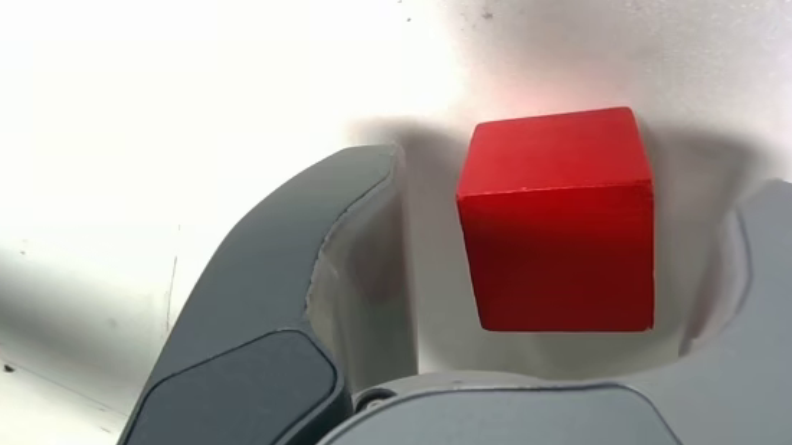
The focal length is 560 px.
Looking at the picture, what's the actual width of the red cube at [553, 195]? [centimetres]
about 3.7 cm
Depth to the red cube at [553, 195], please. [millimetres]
about 109 mm
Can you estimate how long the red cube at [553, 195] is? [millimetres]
about 53 mm
